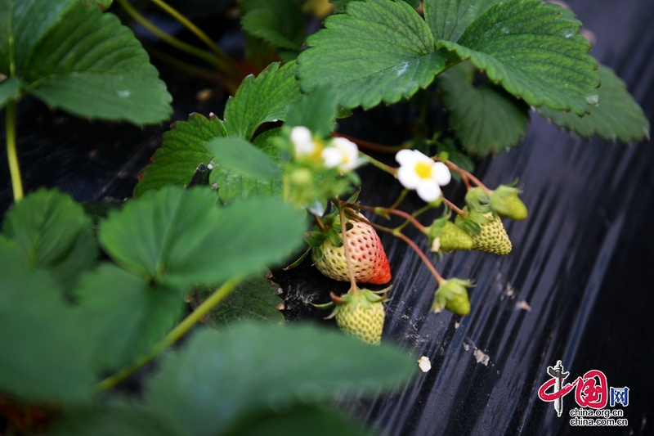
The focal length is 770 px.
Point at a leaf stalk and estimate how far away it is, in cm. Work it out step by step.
Pixel: (170, 335)
Endpoints: (95, 393), (242, 276)
Size in the image = sqrt((242 - 95)**2 + (393 - 276)**2) = 188 px
Physical size ~ 6.4 cm
Depth = focal length * physical size / size in the image = 770 * 6.4 / 188 = 26.2 cm
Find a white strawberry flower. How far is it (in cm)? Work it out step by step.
Pixel: (422, 174)
Endpoints: (396, 155), (440, 188)
Size in the image = sqrt((440 - 396)**2 + (188 - 155)**2) = 55 px
Physical size ~ 2.2 cm
Depth = focal length * physical size / size in the image = 770 * 2.2 / 55 = 30.8 cm
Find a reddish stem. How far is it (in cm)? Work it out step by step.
Pixel: (394, 213)
Endpoints: (347, 204), (426, 229)
Size in the image = sqrt((426 - 347)**2 + (229 - 204)**2) = 83 px
Physical size ~ 3.4 cm
Depth = focal length * physical size / size in the image = 770 * 3.4 / 83 = 31.5 cm
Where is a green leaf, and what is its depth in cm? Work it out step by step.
Pixel: (199, 235)
Endpoints: (100, 239), (300, 232)
Size in the image = sqrt((300 - 100)**2 + (239 - 232)**2) = 200 px
Physical size ~ 6.8 cm
Depth = focal length * physical size / size in the image = 770 * 6.8 / 200 = 26.2 cm
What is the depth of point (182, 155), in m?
0.352
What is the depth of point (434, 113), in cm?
46.7
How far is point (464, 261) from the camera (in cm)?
41.3
